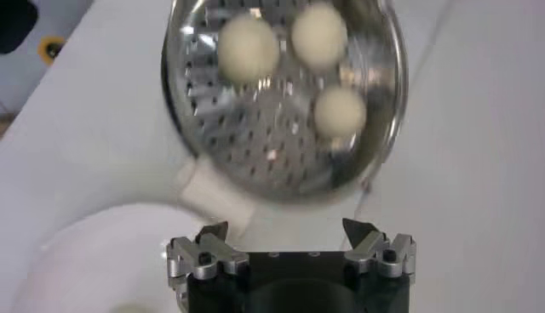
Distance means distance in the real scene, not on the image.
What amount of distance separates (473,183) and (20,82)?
4.178 ft

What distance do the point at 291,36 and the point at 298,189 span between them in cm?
19.8

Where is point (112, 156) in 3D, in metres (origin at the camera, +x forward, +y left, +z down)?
(0.424, 0.246, -0.007)

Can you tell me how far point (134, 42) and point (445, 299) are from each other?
90.7 cm

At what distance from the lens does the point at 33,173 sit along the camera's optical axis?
386mm

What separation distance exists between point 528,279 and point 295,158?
935 millimetres

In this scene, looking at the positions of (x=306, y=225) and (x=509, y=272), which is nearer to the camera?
(x=306, y=225)

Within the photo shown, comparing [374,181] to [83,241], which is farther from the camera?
[374,181]

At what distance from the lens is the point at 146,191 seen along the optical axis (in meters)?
0.444

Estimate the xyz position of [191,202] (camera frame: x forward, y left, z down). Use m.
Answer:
(0.291, 0.087, 0.043)

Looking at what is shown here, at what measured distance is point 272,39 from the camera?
31.0 centimetres

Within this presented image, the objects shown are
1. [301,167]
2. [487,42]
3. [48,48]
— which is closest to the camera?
[301,167]

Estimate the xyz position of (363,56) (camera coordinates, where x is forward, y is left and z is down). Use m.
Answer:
(0.400, -0.127, -0.151)

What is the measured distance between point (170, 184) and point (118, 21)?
10.29 inches

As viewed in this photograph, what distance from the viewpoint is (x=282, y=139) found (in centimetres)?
37.3

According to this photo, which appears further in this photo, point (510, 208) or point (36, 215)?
point (510, 208)

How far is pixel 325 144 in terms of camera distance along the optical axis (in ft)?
1.302

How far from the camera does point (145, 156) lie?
44.2 centimetres

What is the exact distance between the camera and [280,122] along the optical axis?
1.211 feet

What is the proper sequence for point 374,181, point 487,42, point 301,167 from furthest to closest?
point 487,42 → point 374,181 → point 301,167

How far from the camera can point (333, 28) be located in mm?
342

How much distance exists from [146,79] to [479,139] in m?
0.802

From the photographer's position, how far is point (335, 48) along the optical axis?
0.349 m
